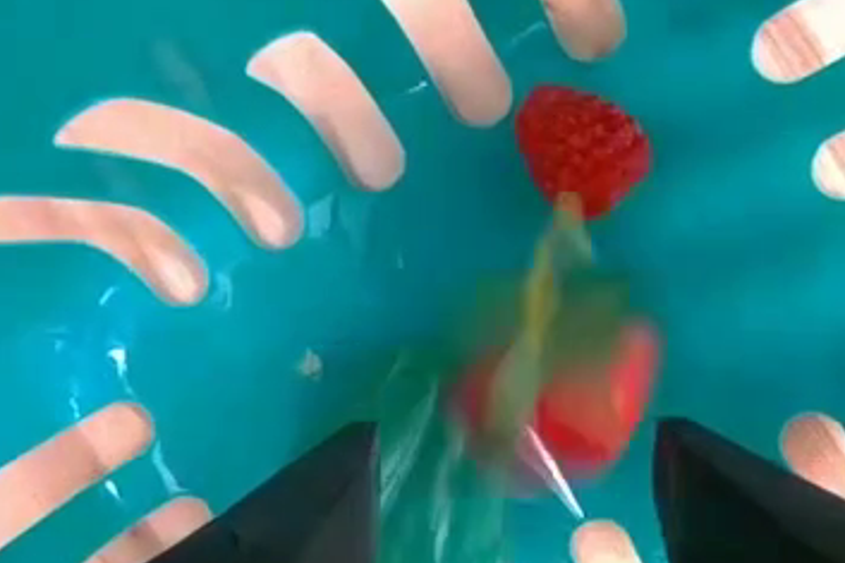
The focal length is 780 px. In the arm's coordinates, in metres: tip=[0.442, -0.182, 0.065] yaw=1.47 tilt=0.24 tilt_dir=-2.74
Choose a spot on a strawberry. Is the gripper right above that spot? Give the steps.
Strawberry: pixel (582, 144)
Where the gripper would land: (535, 360)
Gap right in the picture ≈ 0.008 m
Gap up in the picture ≈ 0.046 m
Picture right, in the arm's axes = (cos(yaw), sin(yaw)) = (cos(1.47), sin(1.47)) = (0.101, 0.995)
Picture up, in the arm's axes = (-sin(yaw), cos(yaw)) = (-0.995, 0.101)
Move = gap right · picture right + gap up · picture up = 0.008 · (0.101, 0.995) + 0.046 · (-0.995, 0.101) = (-0.045, 0.013) m
Goal = tip + move = (0.442, -0.182) + (-0.045, 0.013) = (0.397, -0.169) m
Distance to move = √((-0.045)² + 0.013²) = 0.047 m
Lined up (within 0.02 m)? 0.047 ≥ 0.02, so no
